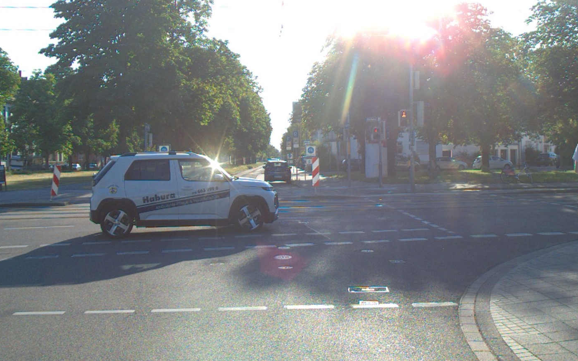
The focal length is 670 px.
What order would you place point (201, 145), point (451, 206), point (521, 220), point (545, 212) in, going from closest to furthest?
point (521, 220) → point (545, 212) → point (451, 206) → point (201, 145)

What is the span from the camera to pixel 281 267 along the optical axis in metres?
9.63

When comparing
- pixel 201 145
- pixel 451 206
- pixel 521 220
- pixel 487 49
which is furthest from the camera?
pixel 201 145

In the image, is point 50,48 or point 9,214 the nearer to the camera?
point 9,214

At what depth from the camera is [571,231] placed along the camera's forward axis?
1294cm

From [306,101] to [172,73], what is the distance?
16497mm

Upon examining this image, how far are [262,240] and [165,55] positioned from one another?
27.5 metres

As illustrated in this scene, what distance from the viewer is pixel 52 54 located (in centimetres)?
3689

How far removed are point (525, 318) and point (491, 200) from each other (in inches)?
567

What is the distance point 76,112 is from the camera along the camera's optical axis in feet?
127

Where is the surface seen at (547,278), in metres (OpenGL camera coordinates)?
(3.15, -1.14, -8.10)

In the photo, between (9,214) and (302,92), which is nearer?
(9,214)

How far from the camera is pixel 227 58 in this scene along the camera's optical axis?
49363mm

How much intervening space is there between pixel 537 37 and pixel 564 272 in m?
30.8

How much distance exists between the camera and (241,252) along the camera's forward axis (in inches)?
430

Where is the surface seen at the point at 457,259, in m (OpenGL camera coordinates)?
(2.54, -1.13, -10.03)

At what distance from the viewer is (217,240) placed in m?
12.7

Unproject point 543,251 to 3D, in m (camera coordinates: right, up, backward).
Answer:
(4.13, -1.10, -10.75)

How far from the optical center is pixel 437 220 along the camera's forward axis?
48.6 feet

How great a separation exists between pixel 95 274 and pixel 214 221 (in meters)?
4.49

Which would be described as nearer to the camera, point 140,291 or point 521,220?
point 140,291

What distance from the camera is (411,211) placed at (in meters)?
17.1

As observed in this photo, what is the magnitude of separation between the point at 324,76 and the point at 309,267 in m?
39.3
